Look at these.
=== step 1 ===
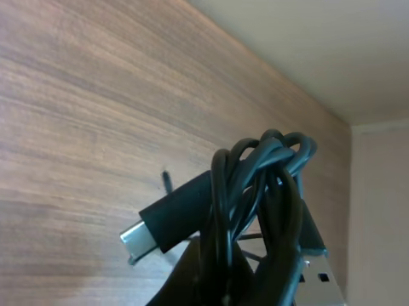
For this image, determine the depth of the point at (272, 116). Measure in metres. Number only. 0.623
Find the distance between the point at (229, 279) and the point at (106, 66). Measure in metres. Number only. 0.383
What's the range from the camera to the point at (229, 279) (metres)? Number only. 0.067
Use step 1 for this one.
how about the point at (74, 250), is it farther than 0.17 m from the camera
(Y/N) Y
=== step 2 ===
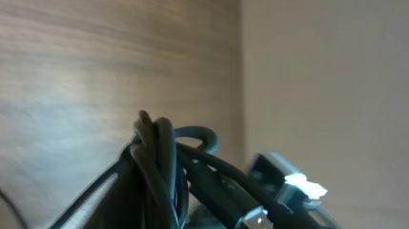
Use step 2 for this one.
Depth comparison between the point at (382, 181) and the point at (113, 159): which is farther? point at (382, 181)
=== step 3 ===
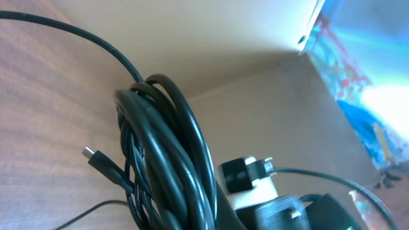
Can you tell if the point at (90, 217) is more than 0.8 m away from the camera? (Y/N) N
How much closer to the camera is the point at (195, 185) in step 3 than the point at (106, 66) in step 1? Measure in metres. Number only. 0.326
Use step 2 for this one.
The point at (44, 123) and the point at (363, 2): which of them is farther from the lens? point at (363, 2)
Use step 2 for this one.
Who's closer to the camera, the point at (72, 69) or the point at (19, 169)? point at (19, 169)
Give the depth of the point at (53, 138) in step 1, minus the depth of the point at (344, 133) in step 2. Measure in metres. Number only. -0.473
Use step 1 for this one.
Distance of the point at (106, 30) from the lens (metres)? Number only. 0.394
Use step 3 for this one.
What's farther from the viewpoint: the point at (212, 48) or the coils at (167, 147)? point at (212, 48)
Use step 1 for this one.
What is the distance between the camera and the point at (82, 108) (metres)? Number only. 0.365
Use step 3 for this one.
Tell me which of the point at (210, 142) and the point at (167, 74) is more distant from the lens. point at (210, 142)
